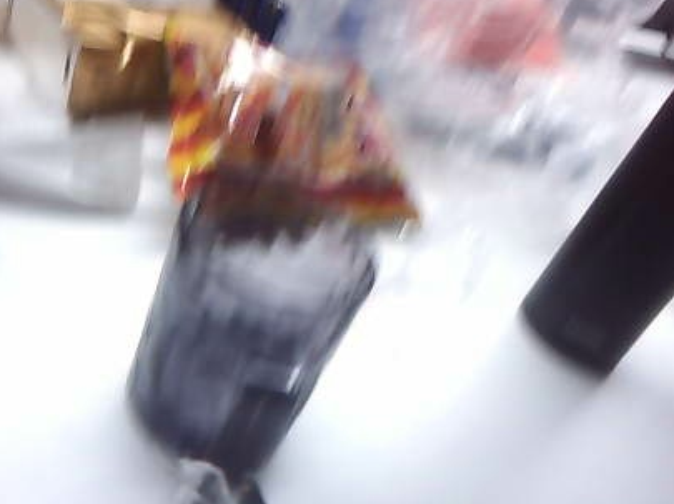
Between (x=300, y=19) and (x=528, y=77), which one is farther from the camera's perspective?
(x=528, y=77)

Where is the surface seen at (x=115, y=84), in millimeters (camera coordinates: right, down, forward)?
(-136, -103, 452)

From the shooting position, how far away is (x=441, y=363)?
410 millimetres

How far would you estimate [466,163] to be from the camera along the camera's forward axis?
2.025 feet

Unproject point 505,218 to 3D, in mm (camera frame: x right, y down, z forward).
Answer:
(125, -25, 570)

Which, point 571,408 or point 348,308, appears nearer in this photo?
point 348,308

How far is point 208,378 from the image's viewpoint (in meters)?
0.268

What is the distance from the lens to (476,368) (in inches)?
16.48

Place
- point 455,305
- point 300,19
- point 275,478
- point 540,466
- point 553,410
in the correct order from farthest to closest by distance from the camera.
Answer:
1. point 300,19
2. point 455,305
3. point 553,410
4. point 540,466
5. point 275,478

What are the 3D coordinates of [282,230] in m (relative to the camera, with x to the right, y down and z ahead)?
(-0.022, -0.009, 0.308)

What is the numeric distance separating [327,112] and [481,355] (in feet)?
0.557

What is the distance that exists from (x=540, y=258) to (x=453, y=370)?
6.50 inches

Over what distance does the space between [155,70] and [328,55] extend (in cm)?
14.5

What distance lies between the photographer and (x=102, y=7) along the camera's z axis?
44.8cm

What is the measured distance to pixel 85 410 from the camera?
30.1 centimetres

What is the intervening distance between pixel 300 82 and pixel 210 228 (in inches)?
7.90

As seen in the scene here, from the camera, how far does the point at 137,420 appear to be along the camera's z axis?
0.303 metres

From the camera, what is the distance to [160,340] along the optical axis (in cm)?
27.8

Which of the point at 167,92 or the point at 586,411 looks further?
the point at 167,92

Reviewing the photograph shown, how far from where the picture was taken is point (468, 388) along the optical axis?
402mm

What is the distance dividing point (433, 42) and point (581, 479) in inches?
13.26

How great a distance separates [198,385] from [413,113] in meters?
0.392

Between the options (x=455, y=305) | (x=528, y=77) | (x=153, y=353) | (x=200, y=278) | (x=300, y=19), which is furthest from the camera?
(x=528, y=77)
